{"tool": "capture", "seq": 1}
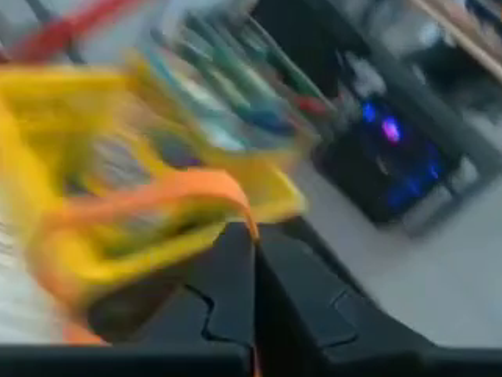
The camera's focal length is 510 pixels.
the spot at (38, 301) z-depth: 9 inches.
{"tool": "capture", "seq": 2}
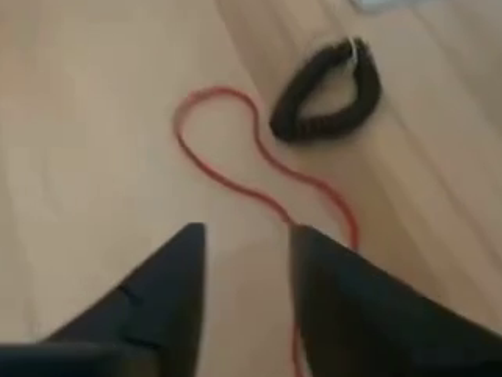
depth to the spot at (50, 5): 9 inches.
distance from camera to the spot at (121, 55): 9 inches.
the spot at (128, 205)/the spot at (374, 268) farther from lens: The spot at (128, 205).
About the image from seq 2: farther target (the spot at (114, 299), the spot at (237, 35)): The spot at (237, 35).
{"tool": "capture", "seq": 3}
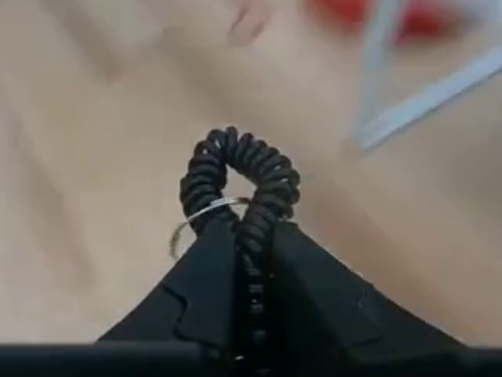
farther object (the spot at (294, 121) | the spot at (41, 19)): The spot at (41, 19).
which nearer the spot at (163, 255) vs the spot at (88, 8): The spot at (163, 255).
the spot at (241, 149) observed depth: 5 inches.
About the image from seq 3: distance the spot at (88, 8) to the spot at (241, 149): 13 inches.
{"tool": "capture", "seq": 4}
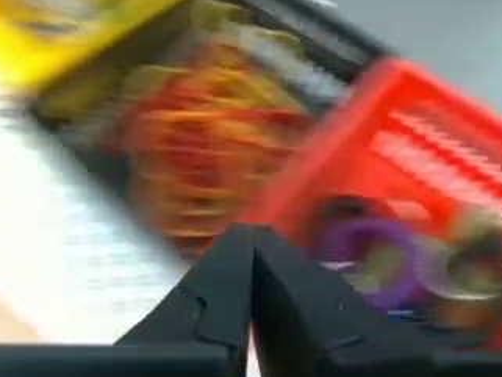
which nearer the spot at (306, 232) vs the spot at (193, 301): The spot at (193, 301).
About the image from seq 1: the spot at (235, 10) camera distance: 107 inches.
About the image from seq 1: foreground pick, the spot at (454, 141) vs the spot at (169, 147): The spot at (169, 147).
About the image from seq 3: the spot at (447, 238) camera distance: 11 inches.
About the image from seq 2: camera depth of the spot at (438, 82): 9 inches.
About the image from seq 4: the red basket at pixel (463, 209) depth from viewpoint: 10 inches.
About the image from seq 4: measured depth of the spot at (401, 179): 11 inches.
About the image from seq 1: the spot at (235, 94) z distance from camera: 9 inches.
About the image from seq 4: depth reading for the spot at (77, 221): 15 inches.
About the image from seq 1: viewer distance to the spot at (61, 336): 9 inches.
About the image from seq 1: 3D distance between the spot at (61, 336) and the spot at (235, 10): 106 inches.
